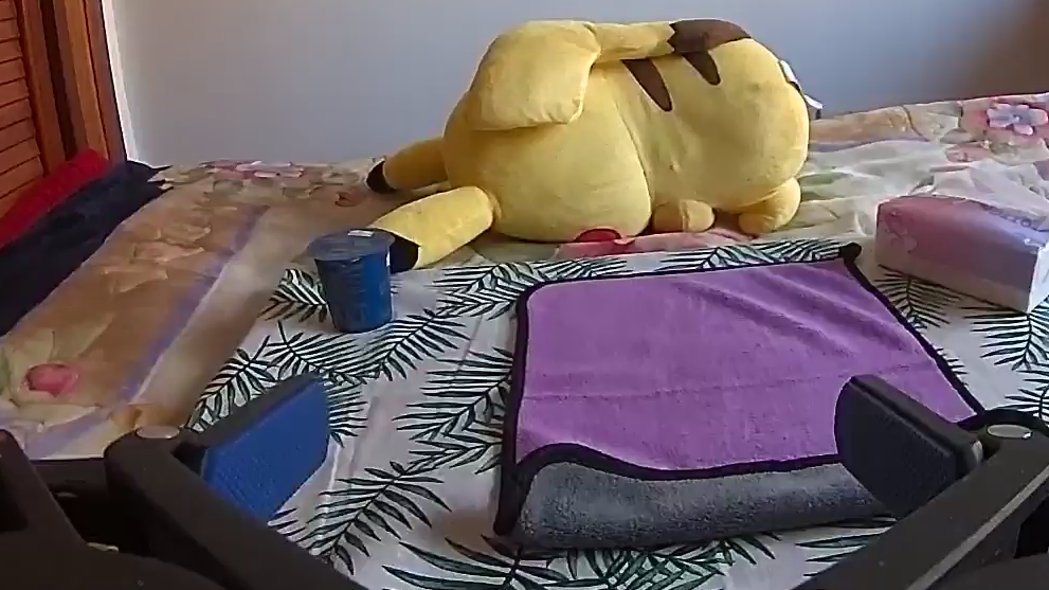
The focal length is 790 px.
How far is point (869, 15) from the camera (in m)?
1.75
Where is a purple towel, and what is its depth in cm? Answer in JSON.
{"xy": [671, 405], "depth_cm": 46.1}
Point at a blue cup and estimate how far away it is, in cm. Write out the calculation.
Position in the image: (354, 262)
Edge pixels: (351, 230), (351, 332)
Span in the image = 332 − 230 = 102 px
Physical span ≈ 7.8 cm
Depth = focal length × physical span / span in the image = 790 × 7.8 / 102 = 60.4 cm
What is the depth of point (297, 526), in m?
0.36
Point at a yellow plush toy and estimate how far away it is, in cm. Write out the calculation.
Position in the image: (577, 128)
Edge pixels: (576, 21), (596, 228)
Span in the image = √((596 − 576)² + (228 − 21)²) = 208 px
Physical span ≈ 21.0 cm
Depth = focal length × physical span / span in the image = 790 × 21.0 / 208 = 79.8 cm
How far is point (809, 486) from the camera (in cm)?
36.1
